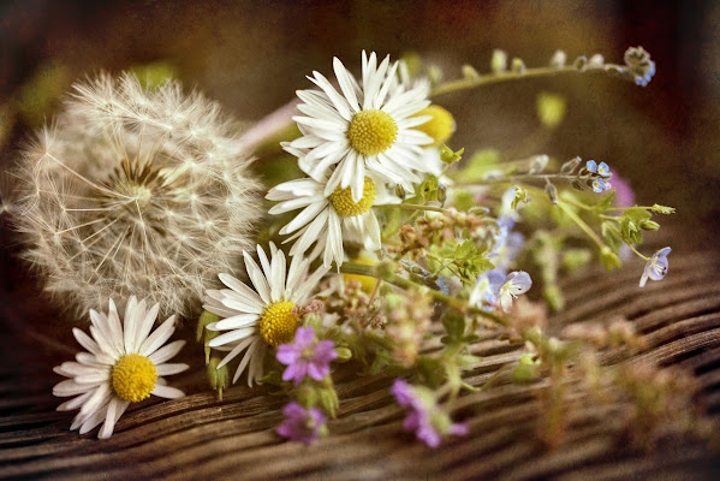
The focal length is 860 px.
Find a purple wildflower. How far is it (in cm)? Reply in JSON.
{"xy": [424, 414], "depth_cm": 13.3}
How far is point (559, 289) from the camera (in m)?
0.193
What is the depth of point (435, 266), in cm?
16.0
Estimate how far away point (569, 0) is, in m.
0.212
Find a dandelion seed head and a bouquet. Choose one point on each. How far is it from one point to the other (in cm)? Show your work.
Dandelion seed head: at (136, 195), depth ≈ 16.5 cm
Bouquet: at (334, 244), depth ≈ 15.8 cm
Gap across the image ≈ 4.0 cm
Depth gap = 16.5 - 15.8 = 0.7 cm
Total distance = √(gap across the image² + depth gap²) = √(4.0² + 0.7²) = 4.1 cm
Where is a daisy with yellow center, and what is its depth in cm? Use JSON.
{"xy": [362, 128], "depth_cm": 15.8}
